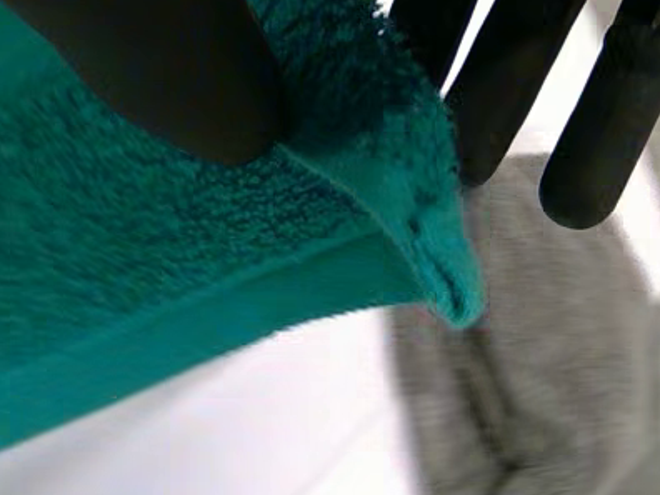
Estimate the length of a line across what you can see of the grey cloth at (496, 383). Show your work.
Real size ≈ 14.9 cm
Endpoints: (415, 460), (629, 260)
Size in pixels = √((629 - 415)² + (460 - 260)²) = 293 px
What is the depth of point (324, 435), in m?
0.29
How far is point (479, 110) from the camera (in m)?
0.13
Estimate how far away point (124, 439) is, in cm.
22.6
